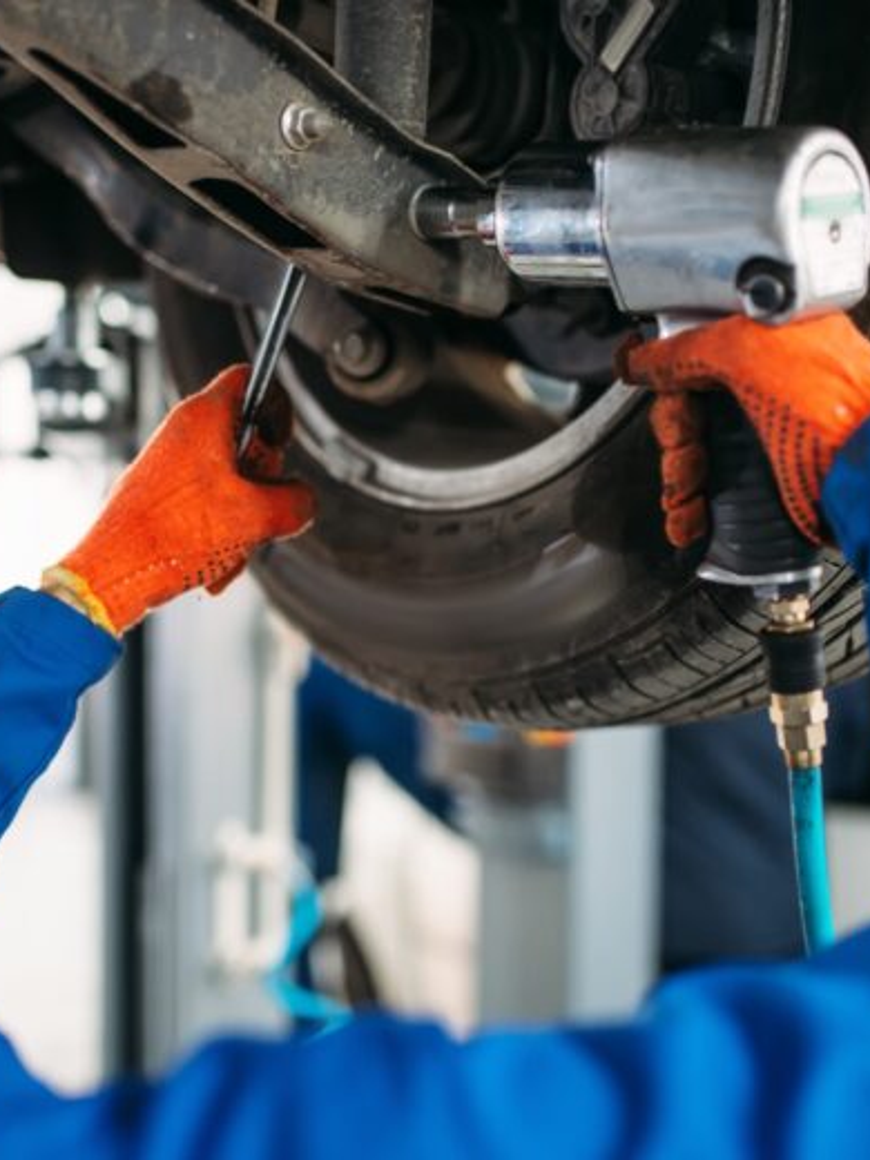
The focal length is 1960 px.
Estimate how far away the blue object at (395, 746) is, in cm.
332.8
